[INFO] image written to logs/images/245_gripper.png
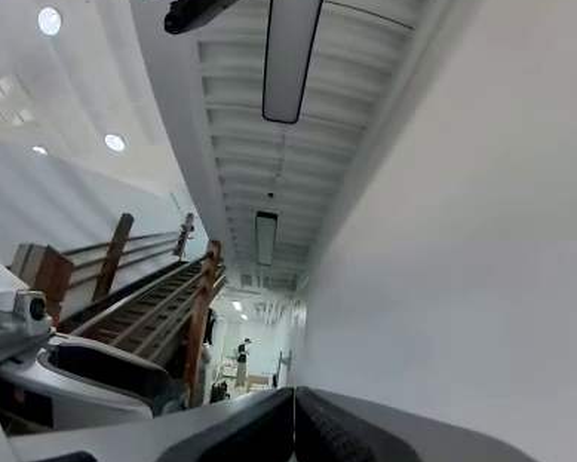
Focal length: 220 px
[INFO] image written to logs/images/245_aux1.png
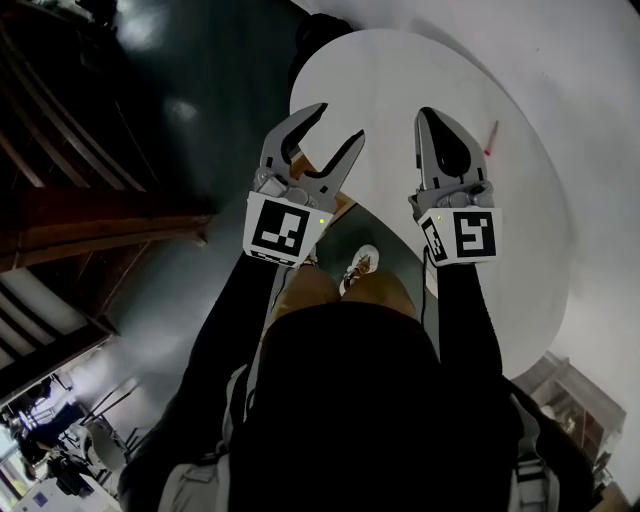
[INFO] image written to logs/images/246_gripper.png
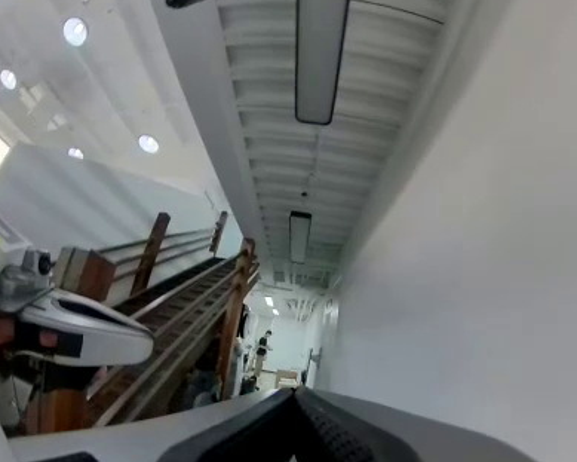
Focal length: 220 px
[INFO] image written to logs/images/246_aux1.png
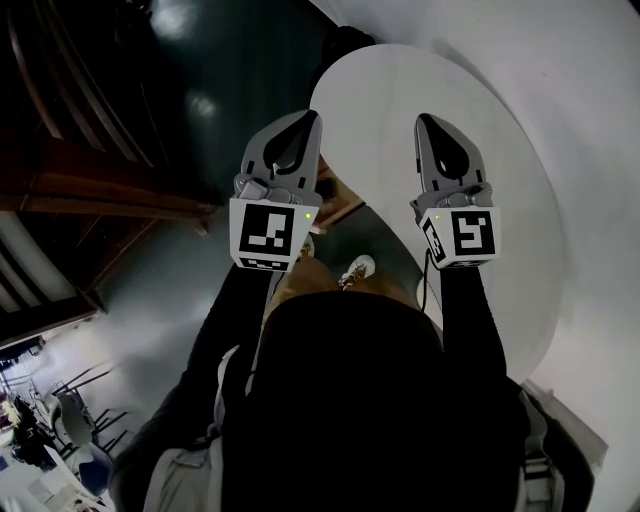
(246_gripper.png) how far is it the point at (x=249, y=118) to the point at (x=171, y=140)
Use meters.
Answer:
That's roughly 1.51 metres.
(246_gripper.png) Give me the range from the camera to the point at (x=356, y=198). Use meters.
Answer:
Close to 2.15 metres.
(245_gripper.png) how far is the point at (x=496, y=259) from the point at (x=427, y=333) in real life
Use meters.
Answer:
0.30 metres or so.
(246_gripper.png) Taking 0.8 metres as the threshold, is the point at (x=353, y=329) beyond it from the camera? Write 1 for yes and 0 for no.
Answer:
1
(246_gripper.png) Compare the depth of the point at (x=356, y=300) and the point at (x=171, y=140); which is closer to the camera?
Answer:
The point at (x=356, y=300) is closer to the camera.
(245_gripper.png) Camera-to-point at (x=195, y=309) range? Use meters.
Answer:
Estimated at 2.41 metres.
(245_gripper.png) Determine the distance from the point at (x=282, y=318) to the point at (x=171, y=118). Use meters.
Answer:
Just about 3.07 metres.
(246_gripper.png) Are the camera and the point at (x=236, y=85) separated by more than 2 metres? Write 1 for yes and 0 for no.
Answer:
0
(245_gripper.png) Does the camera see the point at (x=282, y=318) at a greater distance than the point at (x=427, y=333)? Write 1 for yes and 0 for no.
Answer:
1
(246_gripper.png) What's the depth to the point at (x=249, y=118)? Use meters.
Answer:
Approximately 1.59 metres.
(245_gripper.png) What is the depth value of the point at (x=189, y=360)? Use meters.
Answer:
Around 2.15 metres.
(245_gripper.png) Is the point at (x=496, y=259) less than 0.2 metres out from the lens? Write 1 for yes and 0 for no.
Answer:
0
